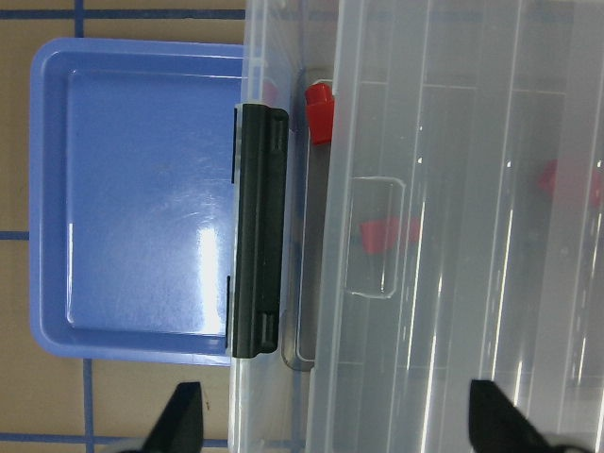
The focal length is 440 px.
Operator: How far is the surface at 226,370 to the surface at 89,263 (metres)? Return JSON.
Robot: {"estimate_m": 0.19}
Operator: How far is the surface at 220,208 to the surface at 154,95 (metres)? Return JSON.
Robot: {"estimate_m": 0.14}
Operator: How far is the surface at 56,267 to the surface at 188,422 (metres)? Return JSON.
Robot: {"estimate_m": 0.42}
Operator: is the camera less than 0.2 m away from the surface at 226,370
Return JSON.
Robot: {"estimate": false}
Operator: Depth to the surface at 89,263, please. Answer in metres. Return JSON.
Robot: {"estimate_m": 0.48}
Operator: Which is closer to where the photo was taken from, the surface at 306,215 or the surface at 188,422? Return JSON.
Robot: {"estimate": "surface at 188,422"}
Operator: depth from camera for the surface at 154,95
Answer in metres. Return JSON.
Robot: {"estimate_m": 0.47}
